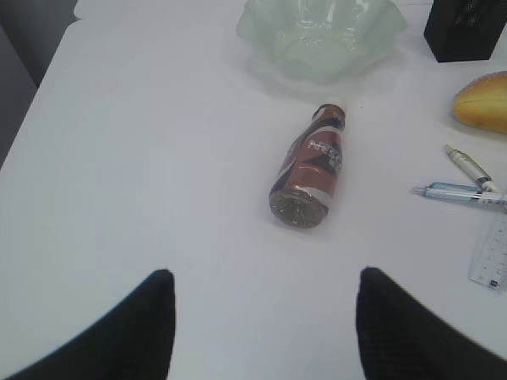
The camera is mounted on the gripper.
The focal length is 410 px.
For the fingertips to be even with the bread, the arm must advance 14.0 in.
The range from the camera to the bottle @ (303, 189) is 14.5 in.
The off-center distance of the bottle @ (303, 189) from the gripper centerline is 1.4 in to the right.
Taken left-right from the claw, the bread is located 9.8 in to the right.
